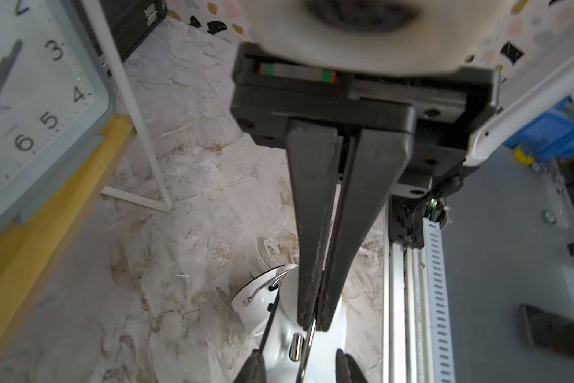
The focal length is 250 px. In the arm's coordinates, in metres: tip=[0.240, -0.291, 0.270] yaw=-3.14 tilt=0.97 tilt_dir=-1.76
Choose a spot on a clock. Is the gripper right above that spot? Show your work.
Clock: at (33, 92)
Going straight down, the gripper lands at: (287, 366)
Offset right in the image ≈ -0.166 m
Offset up in the image ≈ 0.144 m
Image right, in the arm's axes = (cos(yaw), sin(yaw)) = (cos(-3.14), sin(-3.14)) = (-1.000, -0.002)
Image up, in the arm's axes = (-sin(yaw), cos(yaw)) = (0.002, -1.000)
Move = offset right × image right + offset up × image up = -0.166 × (-1.000, -0.002) + 0.144 × (0.002, -1.000) = (0.166, -0.144) m
New position = tip + move = (0.240, -0.291) + (0.166, -0.144) = (0.406, -0.435) m
Distance to move = √(0.166² + (-0.144)²) = 0.220 m
Lined up (within 0.02 m)? 0.220 ≥ 0.02, so no
